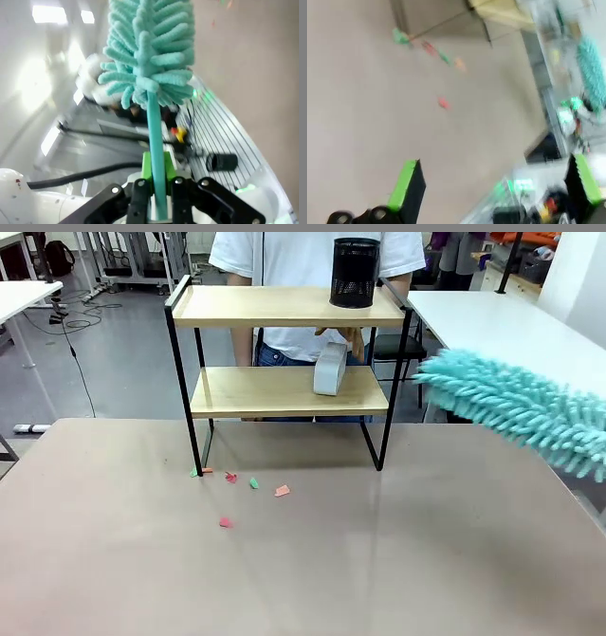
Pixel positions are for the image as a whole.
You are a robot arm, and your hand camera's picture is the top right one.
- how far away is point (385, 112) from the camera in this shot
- approximately 41.7 centimetres
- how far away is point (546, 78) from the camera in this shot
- approximately 190.3 centimetres
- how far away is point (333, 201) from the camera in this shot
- approximately 30.5 centimetres
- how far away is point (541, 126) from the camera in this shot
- approximately 107.8 centimetres
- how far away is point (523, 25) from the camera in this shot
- approximately 63.0 centimetres
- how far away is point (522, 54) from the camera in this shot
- approximately 107.5 centimetres
